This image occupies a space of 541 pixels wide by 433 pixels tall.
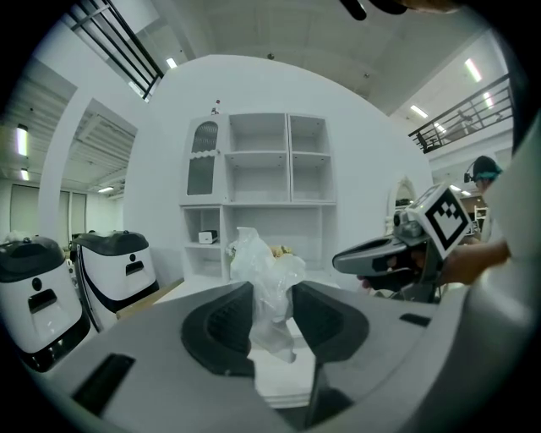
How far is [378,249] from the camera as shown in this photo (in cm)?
13.4

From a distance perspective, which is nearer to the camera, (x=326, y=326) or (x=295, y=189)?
(x=326, y=326)

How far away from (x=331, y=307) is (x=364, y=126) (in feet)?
5.446

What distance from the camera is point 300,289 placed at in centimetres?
9.6

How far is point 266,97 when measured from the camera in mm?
978

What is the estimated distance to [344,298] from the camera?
0.067 m

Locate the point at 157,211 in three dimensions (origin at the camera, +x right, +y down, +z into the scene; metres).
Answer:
(-1.068, -0.048, 0.970)

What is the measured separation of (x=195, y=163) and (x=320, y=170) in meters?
0.895

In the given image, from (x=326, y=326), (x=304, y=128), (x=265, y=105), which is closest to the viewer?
(x=326, y=326)

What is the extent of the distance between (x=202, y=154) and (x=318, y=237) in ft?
3.398

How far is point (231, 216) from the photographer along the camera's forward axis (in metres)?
0.901

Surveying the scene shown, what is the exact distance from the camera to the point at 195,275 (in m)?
0.807

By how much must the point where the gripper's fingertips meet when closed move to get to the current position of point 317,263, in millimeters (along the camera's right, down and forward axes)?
(370, 331, 850)

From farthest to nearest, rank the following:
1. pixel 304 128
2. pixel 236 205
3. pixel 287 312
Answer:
pixel 304 128 > pixel 236 205 > pixel 287 312

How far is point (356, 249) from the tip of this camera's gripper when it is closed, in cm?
15.1

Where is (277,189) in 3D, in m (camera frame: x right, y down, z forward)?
(0.054, -0.211, 0.973)

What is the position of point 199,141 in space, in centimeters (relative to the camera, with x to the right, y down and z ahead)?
(-49.1, -51.1, 73.2)

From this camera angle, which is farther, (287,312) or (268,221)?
(268,221)

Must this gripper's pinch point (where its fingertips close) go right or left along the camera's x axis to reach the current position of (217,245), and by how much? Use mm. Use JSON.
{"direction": "left", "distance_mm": 335}

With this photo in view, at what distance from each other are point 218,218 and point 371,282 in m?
0.984

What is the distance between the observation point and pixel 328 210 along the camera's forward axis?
0.850m

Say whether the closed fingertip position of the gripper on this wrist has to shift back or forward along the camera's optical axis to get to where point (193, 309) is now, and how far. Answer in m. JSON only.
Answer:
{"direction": "back", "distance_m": 0.053}

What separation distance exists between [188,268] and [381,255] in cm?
99.2

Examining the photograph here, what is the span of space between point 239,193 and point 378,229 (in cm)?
127.5

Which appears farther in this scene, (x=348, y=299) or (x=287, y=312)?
(x=287, y=312)

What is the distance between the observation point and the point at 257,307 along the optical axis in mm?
106

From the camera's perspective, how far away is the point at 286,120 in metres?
0.747
